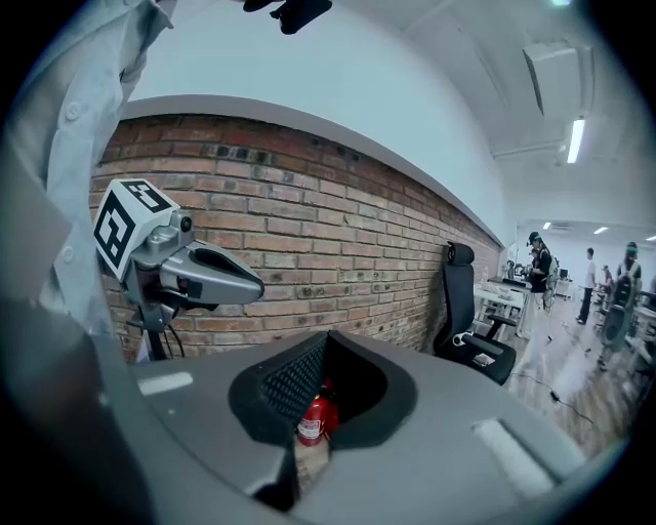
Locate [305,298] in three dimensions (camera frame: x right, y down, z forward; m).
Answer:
(-0.091, 0.164, 0.583)

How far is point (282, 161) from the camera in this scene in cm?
48.8

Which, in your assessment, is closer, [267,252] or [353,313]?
[267,252]

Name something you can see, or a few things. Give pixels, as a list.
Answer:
- red extinguisher [316,418]

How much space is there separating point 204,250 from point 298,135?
56.8cm

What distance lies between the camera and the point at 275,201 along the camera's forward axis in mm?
498

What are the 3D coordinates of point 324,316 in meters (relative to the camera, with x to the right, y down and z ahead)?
(-0.021, 0.252, 0.627)

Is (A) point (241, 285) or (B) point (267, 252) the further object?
(B) point (267, 252)

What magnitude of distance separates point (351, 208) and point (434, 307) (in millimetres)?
1032

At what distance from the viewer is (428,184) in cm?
73.8

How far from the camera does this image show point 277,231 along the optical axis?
51.2 centimetres

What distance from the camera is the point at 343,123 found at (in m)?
0.415

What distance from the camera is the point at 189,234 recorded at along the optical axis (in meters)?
0.145

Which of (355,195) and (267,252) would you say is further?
(355,195)

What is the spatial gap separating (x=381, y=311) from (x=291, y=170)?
779mm

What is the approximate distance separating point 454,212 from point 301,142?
4.248 ft

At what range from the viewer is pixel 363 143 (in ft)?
1.640

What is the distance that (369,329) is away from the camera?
2.470 ft
